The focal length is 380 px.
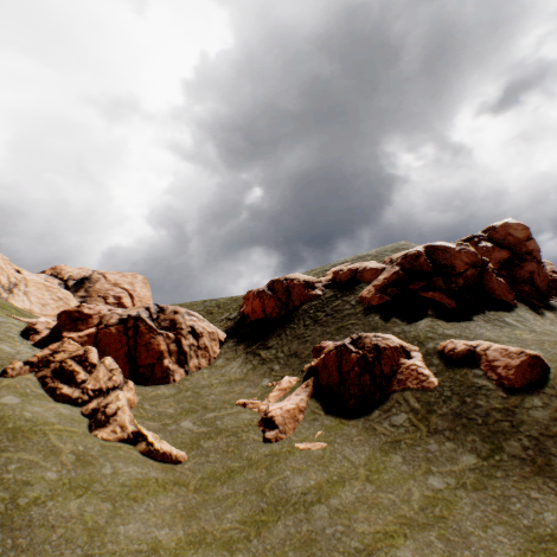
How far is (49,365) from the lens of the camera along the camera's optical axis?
21445mm

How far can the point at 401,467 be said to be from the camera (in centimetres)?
1600

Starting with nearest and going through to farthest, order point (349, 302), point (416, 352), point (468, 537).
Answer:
1. point (468, 537)
2. point (416, 352)
3. point (349, 302)

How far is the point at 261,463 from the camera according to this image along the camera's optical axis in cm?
1711

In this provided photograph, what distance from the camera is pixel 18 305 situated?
155 ft

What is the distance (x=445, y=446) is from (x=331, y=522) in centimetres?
639

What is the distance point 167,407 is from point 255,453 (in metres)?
7.42

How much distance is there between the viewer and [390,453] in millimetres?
16857

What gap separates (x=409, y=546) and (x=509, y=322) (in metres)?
18.5

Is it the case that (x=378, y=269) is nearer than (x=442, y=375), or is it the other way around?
(x=442, y=375)

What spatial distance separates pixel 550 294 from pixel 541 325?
10.5m

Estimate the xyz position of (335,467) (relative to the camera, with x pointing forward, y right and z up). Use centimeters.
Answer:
(1657, 250, -817)

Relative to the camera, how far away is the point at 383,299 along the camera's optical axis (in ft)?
92.9

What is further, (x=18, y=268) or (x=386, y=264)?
(x=18, y=268)

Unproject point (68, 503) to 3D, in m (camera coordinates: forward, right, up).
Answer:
(13.42, -7.25, -7.76)

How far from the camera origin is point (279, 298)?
34409mm

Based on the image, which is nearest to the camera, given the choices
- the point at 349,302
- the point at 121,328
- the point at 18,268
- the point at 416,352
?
the point at 416,352

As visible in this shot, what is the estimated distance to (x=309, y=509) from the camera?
46.6ft

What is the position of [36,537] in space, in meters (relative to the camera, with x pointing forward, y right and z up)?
(11.96, -7.41, -7.94)

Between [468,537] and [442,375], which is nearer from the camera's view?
[468,537]

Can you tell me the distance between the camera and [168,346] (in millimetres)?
28300

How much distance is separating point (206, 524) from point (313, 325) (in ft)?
58.6

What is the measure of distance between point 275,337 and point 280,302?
4171 mm
